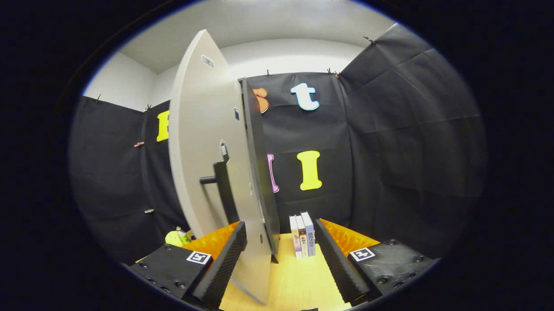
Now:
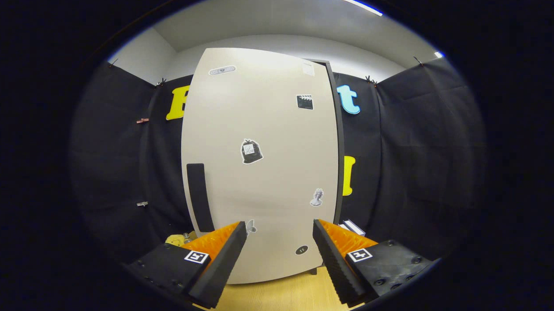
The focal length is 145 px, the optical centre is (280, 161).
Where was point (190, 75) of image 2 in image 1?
[169, 99]
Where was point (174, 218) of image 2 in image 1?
[175, 220]
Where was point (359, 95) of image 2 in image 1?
[318, 90]
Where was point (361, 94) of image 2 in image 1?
[321, 89]
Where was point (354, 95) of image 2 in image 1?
[312, 91]
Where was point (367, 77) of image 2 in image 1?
[328, 70]
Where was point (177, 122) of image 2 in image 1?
[165, 142]
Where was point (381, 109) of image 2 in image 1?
[345, 99]
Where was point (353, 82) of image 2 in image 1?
[313, 78]
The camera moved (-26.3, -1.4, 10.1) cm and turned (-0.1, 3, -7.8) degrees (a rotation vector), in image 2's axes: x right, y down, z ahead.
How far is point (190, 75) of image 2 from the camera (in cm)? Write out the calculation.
In image 1: (169, 99)
Lens distortion: too large to triangulate
Depth by eye ≈ 72.7 cm
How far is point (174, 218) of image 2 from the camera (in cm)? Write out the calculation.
In image 1: (175, 220)
Lens distortion: too large to triangulate
Depth by eye ≈ 75.4 cm
